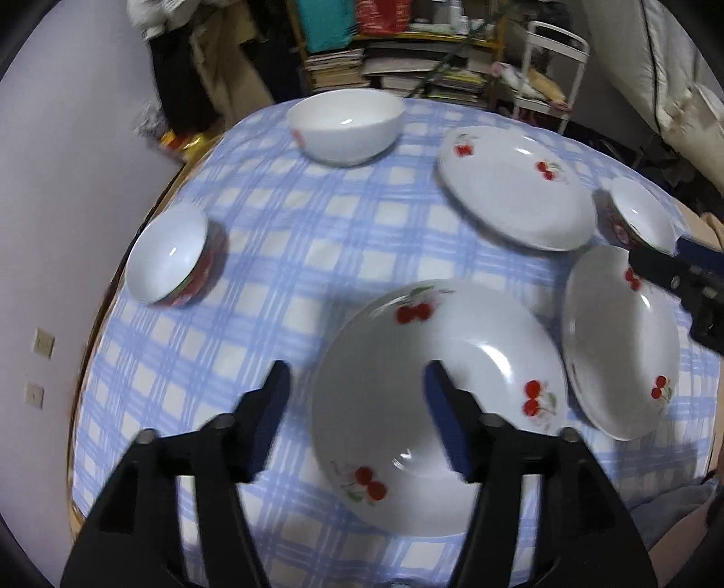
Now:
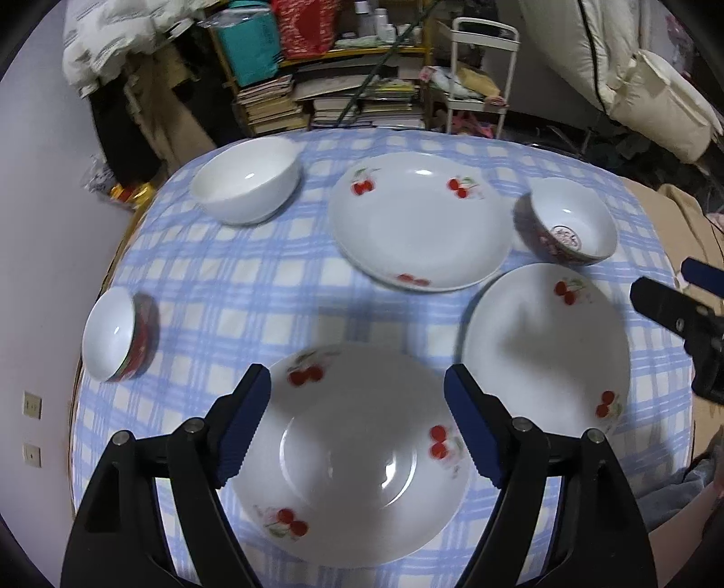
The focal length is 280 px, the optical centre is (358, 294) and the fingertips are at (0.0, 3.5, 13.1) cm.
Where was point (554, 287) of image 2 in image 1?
[625, 272]
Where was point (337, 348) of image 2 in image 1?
[453, 285]
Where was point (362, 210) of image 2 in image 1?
[465, 169]
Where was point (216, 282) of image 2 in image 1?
[307, 212]
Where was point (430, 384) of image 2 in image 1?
[538, 335]
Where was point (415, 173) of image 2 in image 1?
[510, 148]
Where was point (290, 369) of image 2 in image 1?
[400, 303]
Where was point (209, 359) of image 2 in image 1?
[291, 290]
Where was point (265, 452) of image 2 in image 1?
[355, 398]
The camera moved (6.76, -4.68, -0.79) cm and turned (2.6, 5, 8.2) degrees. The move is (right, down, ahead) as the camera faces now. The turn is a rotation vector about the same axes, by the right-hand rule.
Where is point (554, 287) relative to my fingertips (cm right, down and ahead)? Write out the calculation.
Match in image 1: (625, 272)
Lens distortion: too large to triangulate
Depth by eye: about 22.6 cm
Right of the camera: about 19.4 cm
Down from the camera: about -0.6 cm
From the fingertips = (right, down, depth) - fingertips = (19.4, -0.6, 22.6) - (0.0, 3.5, 13.1) = (19.4, -4.1, 9.5) cm
Would closing now pinch that exact spot? no
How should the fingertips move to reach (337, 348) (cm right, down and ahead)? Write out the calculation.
Match in image 1: (453, 285)
Lens distortion: small
With the camera's turn undone = (453, 285) rotated by (-2.6, -5, -8.2) degrees = (425, 286)
Parallax in x = 425 - 337 = 88 px
Pixels from centre = 425 - 358 = 67 px
Depth = (focal length * move right - pixels from centre * move ahead) / parallax = (280 * 6.76 - 67 * (-0.79)) / 88 = (1892.8 - (-52.93)) / 88 = 1945.73 / 88 = 22.1 cm
Right of the camera = (x - centre x) * depth / focal length = (337 - 358) * 22.1 / 280 = -1.7 cm
Down from the camera = (y - centre y) * depth / focal length = (348 - 294) * 22.1 / 280 = 4.3 cm
From the fingertips = (right, down, depth) - fingertips = (-1.7, 4.3, 22.1) - (0.0, 3.5, 13.1) = (-1.7, 0.8, 9.0) cm
Would closing now pinch that exact spot? no
